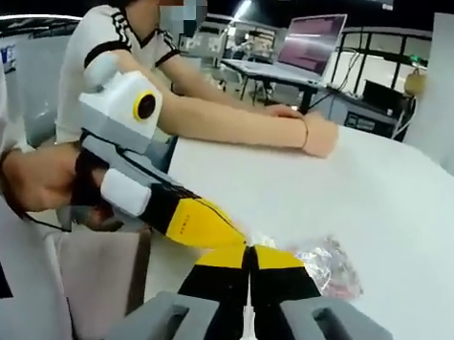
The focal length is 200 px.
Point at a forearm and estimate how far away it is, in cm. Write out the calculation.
Location: (192, 117)
Opposite edges: (230, 142), (235, 109)
Size in pixels = √((235 − 230)² + (142 − 109)²) = 33 px
Actual size ≈ 5.6 cm
Depth = focal length × actual size ÷ size in pixels = 200 × 5.6 ÷ 33 = 33.9 cm
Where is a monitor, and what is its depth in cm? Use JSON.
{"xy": [312, 38], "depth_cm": 59.1}
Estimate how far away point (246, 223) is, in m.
0.201
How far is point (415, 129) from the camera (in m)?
1.881
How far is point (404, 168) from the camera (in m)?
0.471
